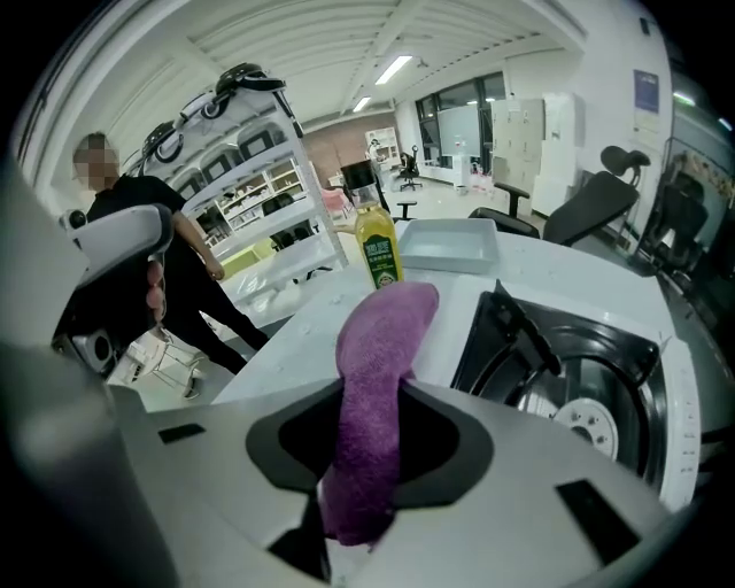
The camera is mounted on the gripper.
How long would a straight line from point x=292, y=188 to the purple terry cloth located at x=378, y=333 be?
Straight-line distance, point x=292, y=188 to the purple terry cloth located at x=378, y=333: 6.54 metres.
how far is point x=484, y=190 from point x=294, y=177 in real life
Between point x=294, y=177 and point x=484, y=190, the distance is 5.45 metres.
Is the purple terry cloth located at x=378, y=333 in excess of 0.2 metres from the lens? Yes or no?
No
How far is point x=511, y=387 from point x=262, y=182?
From point x=511, y=387 to point x=262, y=182 it is 6.87 metres.
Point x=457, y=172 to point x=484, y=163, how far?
The actual distance between point x=457, y=172 and point x=484, y=163 is close to 0.62 metres.
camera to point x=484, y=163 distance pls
The camera sees point x=484, y=163 at a depth of 2.80 metres.
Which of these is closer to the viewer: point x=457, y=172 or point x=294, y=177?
Of point x=457, y=172 and point x=294, y=177, the lower depth value goes to point x=457, y=172.
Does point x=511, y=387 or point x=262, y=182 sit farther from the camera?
As for point x=511, y=387 and point x=262, y=182, the farther away is point x=262, y=182.
